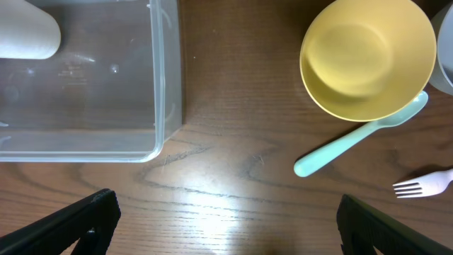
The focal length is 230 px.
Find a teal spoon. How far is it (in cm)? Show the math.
Position in the image: (353, 138)
Edges: (295, 171), (427, 99)
Apparent size = sqrt((427 - 295)^2 + (171 - 99)^2) = 150 px
Real size: about 16.2 cm
Depth = focal length * real size / apparent size = 230 * 16.2 / 150 = 24.8 cm
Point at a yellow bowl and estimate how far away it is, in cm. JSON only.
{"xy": [369, 57], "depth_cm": 25.0}
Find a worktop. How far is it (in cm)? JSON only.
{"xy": [233, 191], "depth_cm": 29.3}
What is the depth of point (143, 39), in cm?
27.8
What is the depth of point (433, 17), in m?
0.23
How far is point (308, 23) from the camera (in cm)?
25.5
